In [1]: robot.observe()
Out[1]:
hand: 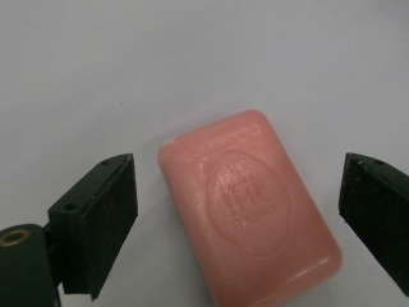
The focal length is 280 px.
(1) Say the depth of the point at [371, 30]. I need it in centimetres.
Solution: 17.6 centimeters
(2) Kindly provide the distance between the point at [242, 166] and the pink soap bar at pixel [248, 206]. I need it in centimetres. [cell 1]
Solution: 1.6 centimeters
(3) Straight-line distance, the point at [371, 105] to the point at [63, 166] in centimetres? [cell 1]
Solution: 17.2 centimeters
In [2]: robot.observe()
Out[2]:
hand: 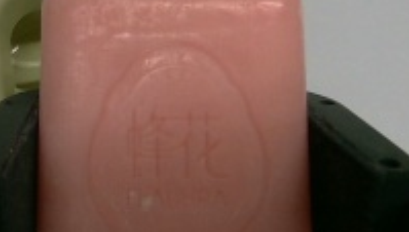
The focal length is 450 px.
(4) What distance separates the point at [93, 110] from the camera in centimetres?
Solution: 7.7 centimeters
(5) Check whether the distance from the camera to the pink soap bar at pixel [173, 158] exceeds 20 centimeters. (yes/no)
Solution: no
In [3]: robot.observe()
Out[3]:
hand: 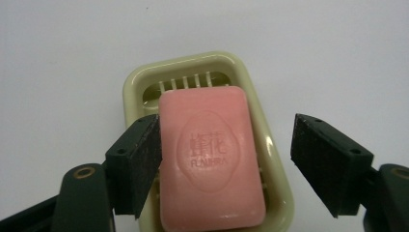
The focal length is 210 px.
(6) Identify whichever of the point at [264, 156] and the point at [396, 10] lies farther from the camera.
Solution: the point at [396, 10]
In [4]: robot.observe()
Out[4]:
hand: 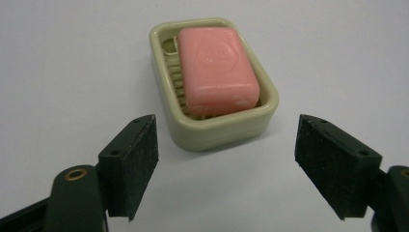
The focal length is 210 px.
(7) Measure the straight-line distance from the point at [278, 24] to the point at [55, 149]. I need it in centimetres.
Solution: 27.7 centimeters
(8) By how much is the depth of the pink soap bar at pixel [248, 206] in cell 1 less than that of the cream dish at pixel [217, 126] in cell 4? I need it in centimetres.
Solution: 3.5 centimeters
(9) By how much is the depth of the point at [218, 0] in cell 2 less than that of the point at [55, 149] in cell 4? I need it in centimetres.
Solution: 7.3 centimeters
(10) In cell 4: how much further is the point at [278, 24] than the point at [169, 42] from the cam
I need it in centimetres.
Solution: 6.4 centimeters
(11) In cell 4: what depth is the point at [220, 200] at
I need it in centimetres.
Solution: 14.6 centimeters
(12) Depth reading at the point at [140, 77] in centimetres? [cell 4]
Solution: 20.3 centimeters
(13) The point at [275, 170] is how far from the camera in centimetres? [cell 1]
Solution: 11.4 centimeters
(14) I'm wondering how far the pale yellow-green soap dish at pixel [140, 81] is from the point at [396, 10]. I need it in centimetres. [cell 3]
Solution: 25.6 centimeters
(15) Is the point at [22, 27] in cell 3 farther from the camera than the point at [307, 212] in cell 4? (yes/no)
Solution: yes
